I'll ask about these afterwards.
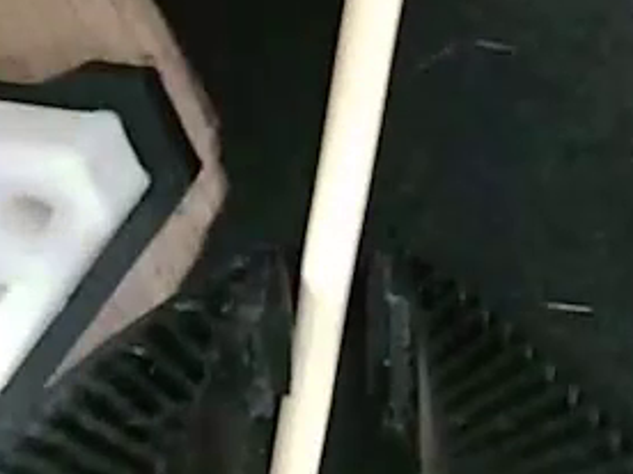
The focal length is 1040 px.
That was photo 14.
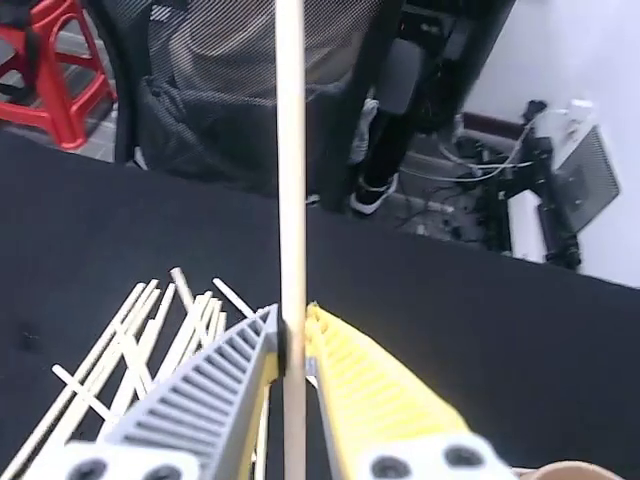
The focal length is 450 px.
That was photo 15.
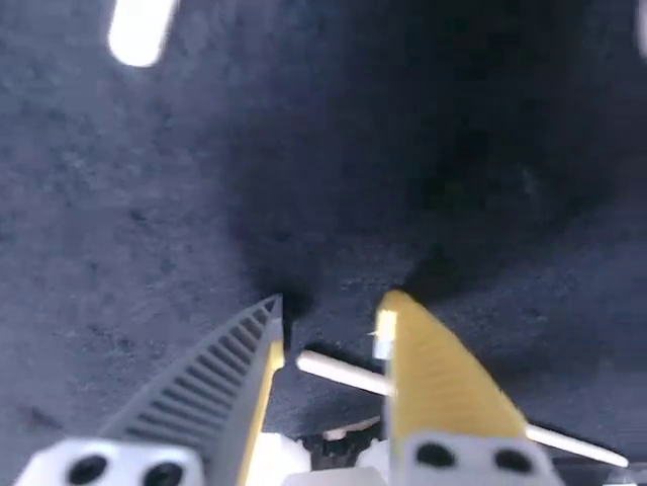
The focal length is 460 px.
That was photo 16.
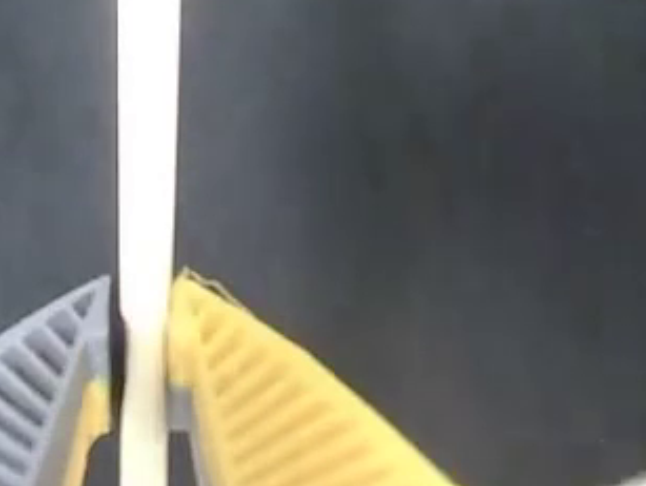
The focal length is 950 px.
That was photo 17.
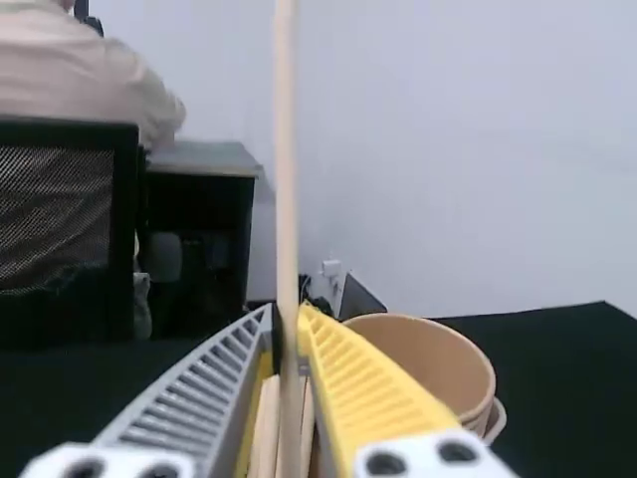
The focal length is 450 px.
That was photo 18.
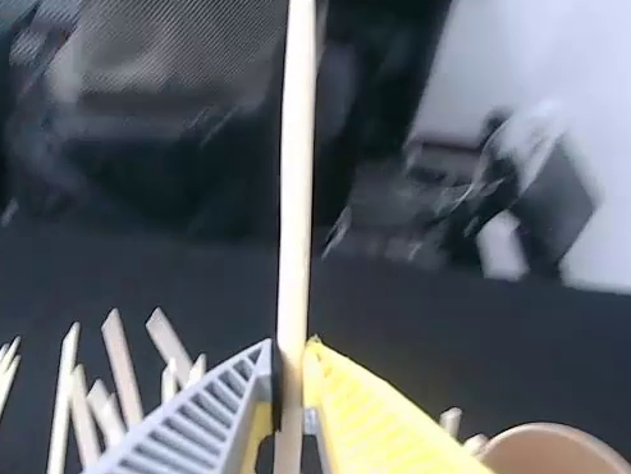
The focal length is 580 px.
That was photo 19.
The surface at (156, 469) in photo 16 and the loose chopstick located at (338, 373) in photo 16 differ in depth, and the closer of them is the surface at (156, 469) in photo 16.
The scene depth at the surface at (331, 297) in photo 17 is 18 cm.
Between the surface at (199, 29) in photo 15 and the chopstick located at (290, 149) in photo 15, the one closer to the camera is the chopstick located at (290, 149) in photo 15.
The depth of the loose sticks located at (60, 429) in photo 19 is 41 cm.
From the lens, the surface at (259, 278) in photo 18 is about 172 cm away.
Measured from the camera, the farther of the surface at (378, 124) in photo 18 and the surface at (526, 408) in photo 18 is the surface at (378, 124) in photo 18.
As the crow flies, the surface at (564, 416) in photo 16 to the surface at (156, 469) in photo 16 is 16 cm.
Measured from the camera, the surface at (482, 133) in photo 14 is 11 cm away.
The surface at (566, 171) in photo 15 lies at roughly 134 cm from the camera.
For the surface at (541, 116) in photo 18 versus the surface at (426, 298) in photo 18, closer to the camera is the surface at (541, 116) in photo 18.
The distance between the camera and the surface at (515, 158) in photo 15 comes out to 153 cm.
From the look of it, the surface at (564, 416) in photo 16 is 18 cm from the camera.
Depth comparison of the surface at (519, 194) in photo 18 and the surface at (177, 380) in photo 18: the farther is the surface at (519, 194) in photo 18.
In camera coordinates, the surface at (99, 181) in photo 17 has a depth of 17 cm.
